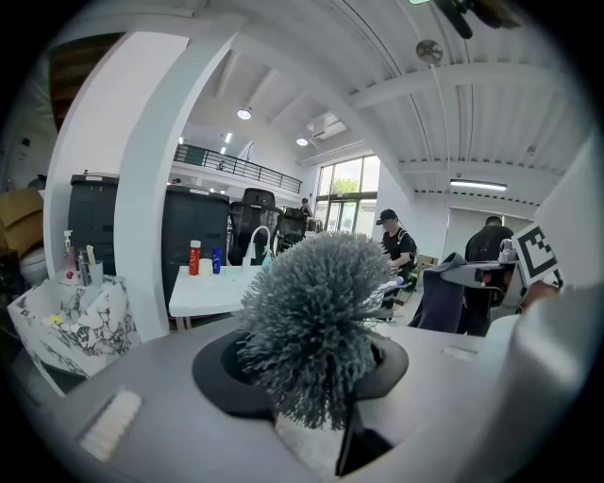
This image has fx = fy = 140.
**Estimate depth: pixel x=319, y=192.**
~6.81 meters

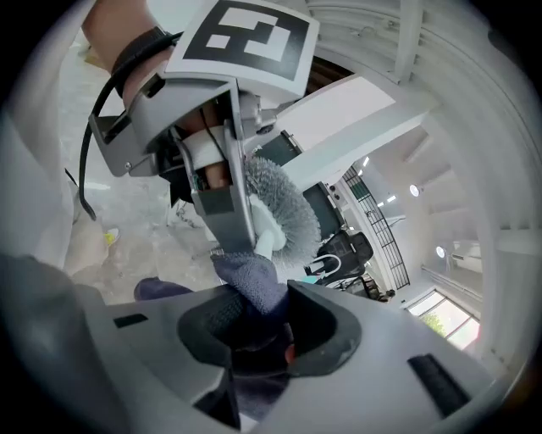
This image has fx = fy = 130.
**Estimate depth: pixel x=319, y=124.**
~1.55 meters

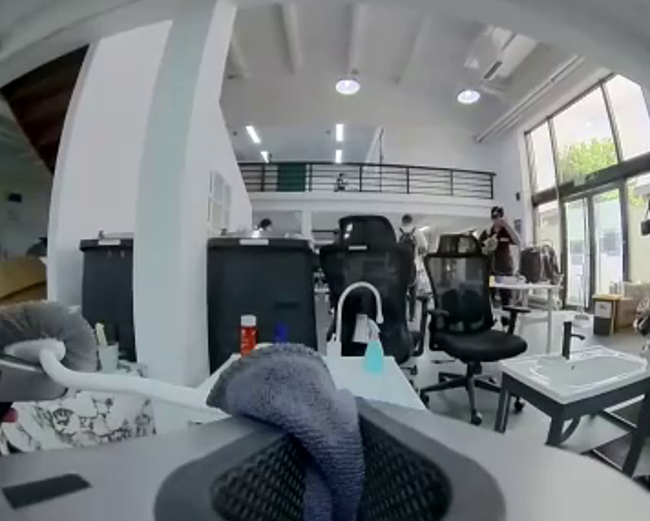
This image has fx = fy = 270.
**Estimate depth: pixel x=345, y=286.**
~1.43 meters

